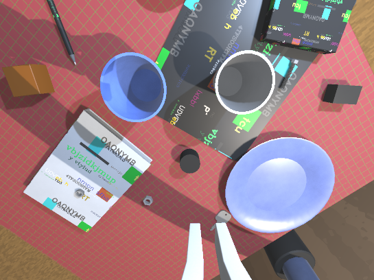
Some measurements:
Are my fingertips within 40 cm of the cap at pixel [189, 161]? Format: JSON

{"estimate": true}

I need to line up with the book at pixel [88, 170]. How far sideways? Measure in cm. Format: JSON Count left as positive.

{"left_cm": 18.2}

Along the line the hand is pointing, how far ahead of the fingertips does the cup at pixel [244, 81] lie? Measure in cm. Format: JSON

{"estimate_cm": 26.1}

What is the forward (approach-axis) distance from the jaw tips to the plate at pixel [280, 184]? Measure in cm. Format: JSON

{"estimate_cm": 27.1}

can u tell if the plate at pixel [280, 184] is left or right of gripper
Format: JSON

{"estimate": "right"}

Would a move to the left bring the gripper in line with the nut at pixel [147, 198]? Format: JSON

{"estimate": true}

